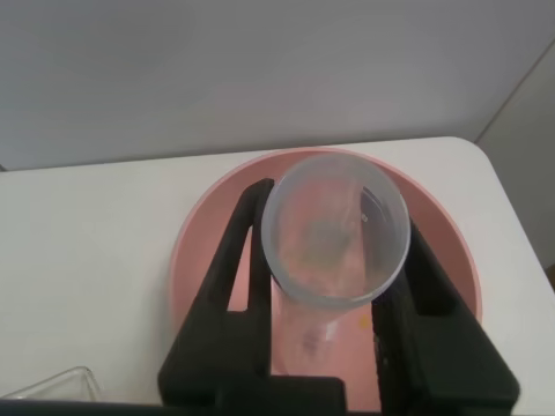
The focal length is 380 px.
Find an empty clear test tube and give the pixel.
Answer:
(338, 236)

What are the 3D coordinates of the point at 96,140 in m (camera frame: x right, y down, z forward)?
(-0.130, -0.049, 0.272)

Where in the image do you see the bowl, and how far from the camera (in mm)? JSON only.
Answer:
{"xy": [202, 225], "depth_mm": 197}

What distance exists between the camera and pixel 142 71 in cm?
22.7

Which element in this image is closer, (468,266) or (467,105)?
(468,266)

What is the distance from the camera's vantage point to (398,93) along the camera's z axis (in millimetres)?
275

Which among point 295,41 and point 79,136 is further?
point 79,136

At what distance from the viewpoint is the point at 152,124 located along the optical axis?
266 mm

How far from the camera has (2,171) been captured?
288mm

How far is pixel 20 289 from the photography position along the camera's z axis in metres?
0.243

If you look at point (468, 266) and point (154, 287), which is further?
point (154, 287)

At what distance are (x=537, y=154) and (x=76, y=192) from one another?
0.424 m

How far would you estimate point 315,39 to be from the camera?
0.741 ft

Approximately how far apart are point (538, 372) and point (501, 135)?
0.676ft

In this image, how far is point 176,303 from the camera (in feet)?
0.556

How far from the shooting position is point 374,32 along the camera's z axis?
0.227 meters

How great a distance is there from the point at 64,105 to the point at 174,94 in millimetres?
70

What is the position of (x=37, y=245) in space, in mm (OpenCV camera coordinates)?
(-164, 26, 259)

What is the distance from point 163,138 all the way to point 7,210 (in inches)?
4.80
